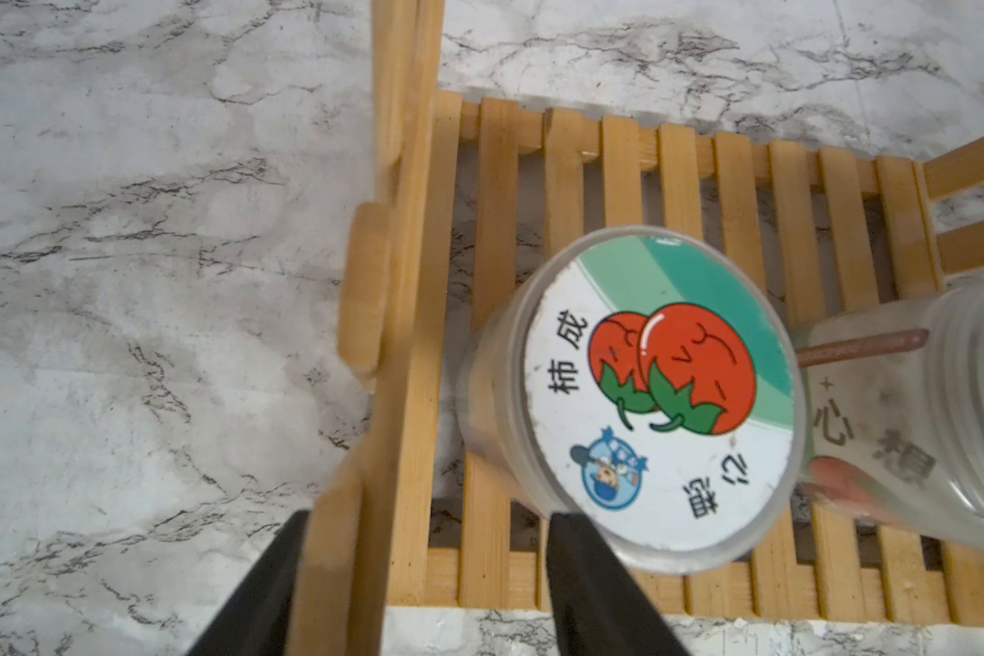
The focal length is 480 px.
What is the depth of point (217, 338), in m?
0.215
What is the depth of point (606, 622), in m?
0.065
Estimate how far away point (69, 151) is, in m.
0.228
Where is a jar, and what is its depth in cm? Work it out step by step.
Location: (633, 405)
Opposite edges: (545, 516), (755, 286)
Apparent size = √((755 - 545)² + (516 - 286)²) = 311 px
Real size ≈ 7.8 cm
Depth = focal length · real size / apparent size = 480 · 7.8 / 311 = 12.0 cm
